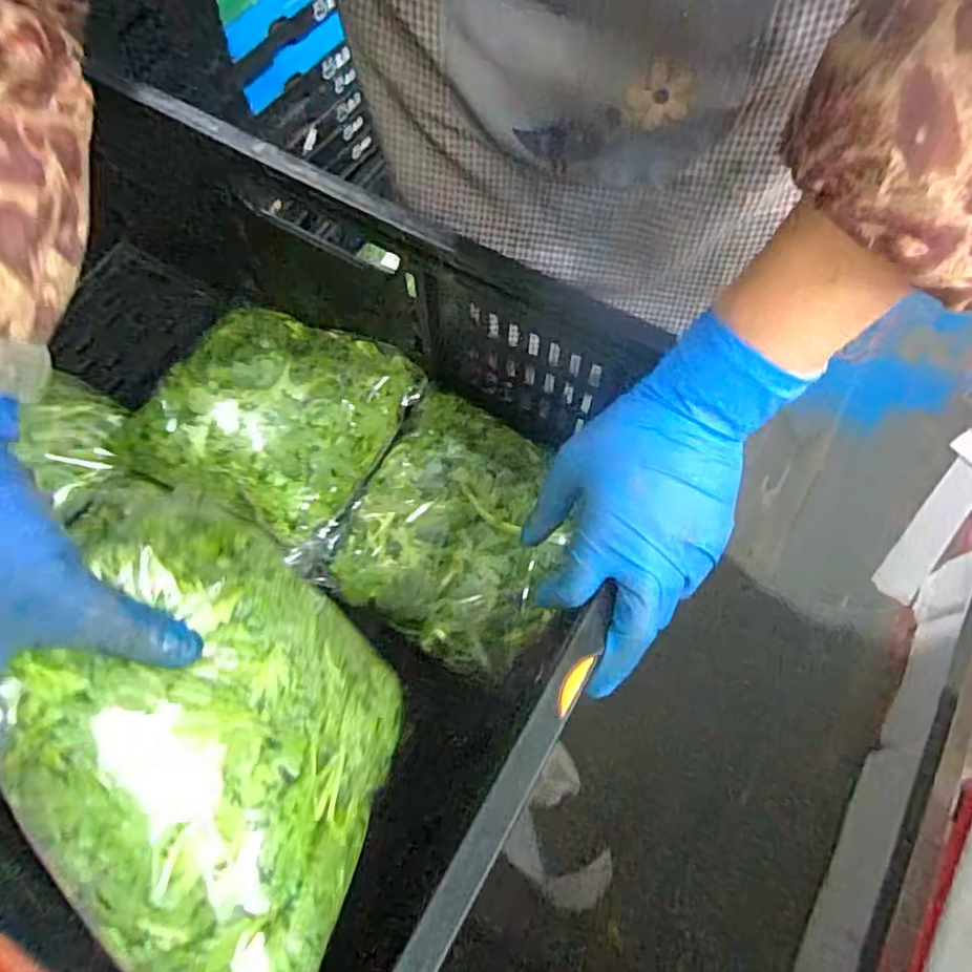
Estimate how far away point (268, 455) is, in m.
0.489
